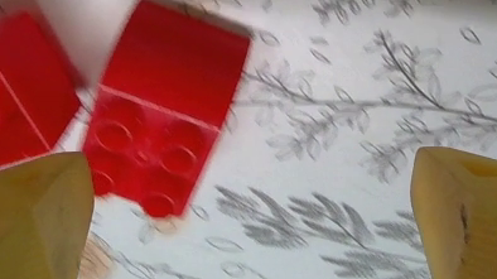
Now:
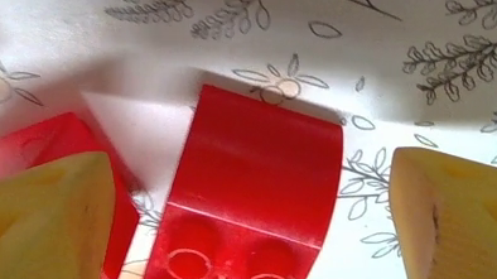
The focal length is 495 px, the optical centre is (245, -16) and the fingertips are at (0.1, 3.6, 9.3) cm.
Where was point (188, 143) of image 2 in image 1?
[120, 39]
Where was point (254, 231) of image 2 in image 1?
[170, 115]
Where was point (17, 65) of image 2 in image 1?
out of view
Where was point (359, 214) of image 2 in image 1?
[265, 118]
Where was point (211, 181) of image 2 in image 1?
[136, 71]
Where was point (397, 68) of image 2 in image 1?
out of view
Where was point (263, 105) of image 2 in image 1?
[188, 20]
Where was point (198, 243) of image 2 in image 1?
[123, 120]
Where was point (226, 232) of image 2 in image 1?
[147, 114]
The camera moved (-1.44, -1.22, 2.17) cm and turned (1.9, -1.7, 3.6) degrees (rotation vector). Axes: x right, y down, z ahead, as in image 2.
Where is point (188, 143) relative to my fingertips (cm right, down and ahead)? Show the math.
Same point in image 1: (120, 39)
Lens distortion: small
Corrected for the turn = (120, 39) rotated by (-1.9, 1.7, -3.6) degrees = (139, 63)
Parallax in y = 63 - 143 = -80 px
Pixels from centre = 63 - (-16) = 79 px
Depth = (focal length × move down - pixels from centre × move ahead) / parallax = (495 × (-1.22) - 79 × 2.17) / (-80) = (-603.9 - 171.43) / (-80) = -775.33 / (-80) = 9.7 cm
Right of the camera = (x - centre x) × depth / focal length = (188 - 245) × 9.7 / 495 = -1.1 cm
Down from the camera = (y - centre y) × depth / focal length = (143 - (-16)) × 9.7 / 495 = 3.1 cm
Offset = (right, down, depth) - fingertips = (-1.1, 3.1, 9.7) - (0.1, 3.6, 9.3) = (-1.2, -0.5, 0.4) cm
Between the fingers? maybe
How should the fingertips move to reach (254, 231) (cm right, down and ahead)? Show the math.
Same point in image 1: (170, 115)
Lens distortion: small
Corrected for the turn = (170, 115) rotated by (-1.9, 1.7, -3.6) degrees = (193, 136)
Parallax in y = 136 - 231 = -95 px
Pixels from centre = 136 - (-16) = 152 px
Depth = (focal length × move down - pixels from centre × move ahead) / parallax = (495 × (-1.22) - 152 × 2.17) / (-95) = (-603.9 - 329.84) / (-95) = -933.74 / (-95) = 9.8 cm
Right of the camera = (x - centre x) × depth / focal length = (254 - 245) × 9.8 / 495 = 0.2 cm
Down from the camera = (y - centre y) × depth / focal length = (231 - (-16)) × 9.8 / 495 = 4.9 cm
Offset = (right, down, depth) - fingertips = (0.2, 4.9, 9.8) - (0.1, 3.6, 9.3) = (0.1, 1.3, 0.5) cm
Between the fingers? maybe
